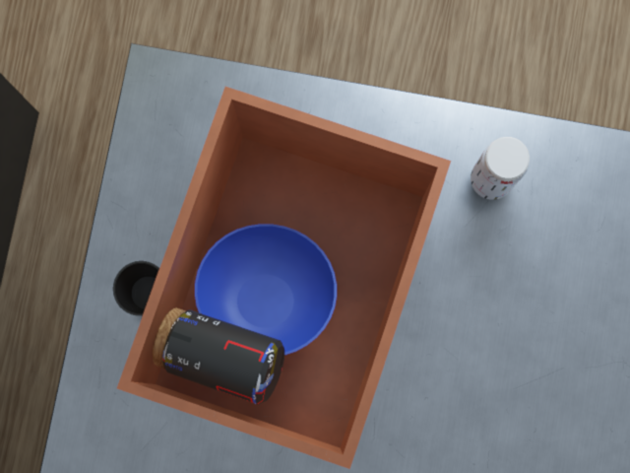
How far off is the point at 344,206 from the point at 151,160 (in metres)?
0.287

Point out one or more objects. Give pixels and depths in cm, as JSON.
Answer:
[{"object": "cup", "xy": [135, 286], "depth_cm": 165.5}]

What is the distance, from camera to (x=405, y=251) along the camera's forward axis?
1.655m

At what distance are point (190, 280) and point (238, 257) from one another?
0.300ft

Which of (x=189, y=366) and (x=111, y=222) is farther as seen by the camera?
(x=111, y=222)

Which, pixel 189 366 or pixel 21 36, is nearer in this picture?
pixel 189 366

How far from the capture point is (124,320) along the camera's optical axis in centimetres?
165.2

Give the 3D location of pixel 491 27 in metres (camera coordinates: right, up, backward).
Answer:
(0.366, 0.433, -2.411)

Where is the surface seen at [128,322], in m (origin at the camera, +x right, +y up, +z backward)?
(-0.264, -0.122, -1.652)

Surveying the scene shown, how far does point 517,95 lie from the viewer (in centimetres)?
239.1

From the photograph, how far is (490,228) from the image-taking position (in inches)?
65.68

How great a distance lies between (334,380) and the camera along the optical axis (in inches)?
64.41

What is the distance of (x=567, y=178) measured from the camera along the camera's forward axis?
1678 millimetres

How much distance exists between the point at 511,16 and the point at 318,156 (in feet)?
3.088

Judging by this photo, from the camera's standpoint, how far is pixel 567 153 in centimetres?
168.3

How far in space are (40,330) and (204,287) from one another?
2.879 ft

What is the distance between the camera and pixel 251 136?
1.657 m

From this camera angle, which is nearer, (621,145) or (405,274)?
(405,274)
